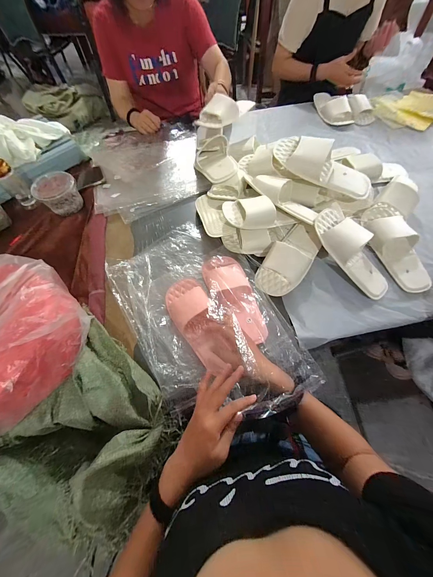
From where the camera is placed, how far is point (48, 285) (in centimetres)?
41.1

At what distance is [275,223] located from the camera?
1.747 feet

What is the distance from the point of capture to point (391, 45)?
1022 mm

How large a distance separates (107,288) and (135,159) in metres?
0.467

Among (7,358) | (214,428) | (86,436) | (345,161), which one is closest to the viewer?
(214,428)

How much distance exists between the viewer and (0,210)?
59.2cm

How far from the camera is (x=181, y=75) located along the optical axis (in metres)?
0.838

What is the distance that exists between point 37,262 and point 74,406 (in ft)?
0.980

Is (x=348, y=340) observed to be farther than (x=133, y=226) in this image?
Yes

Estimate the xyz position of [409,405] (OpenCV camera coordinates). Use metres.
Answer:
(0.762, 0.462, 0.858)

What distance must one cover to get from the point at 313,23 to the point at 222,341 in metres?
1.174

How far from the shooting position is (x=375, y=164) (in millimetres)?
620

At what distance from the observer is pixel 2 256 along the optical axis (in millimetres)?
428

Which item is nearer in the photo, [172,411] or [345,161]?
[172,411]

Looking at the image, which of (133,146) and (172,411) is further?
(133,146)

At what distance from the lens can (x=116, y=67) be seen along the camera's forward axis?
80.4cm

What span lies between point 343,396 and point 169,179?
44.97 inches

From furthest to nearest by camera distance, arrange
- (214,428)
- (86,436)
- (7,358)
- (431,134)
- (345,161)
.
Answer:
(431,134) > (345,161) > (86,436) > (7,358) > (214,428)

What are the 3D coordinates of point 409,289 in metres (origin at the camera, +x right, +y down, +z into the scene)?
(0.452, 0.003, 0.507)

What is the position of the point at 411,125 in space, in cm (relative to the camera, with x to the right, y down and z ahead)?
(67.9, -56.6, 75.4)

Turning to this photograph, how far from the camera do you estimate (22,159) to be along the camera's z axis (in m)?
0.664

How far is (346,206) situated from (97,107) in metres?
2.260

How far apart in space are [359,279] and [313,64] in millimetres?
914
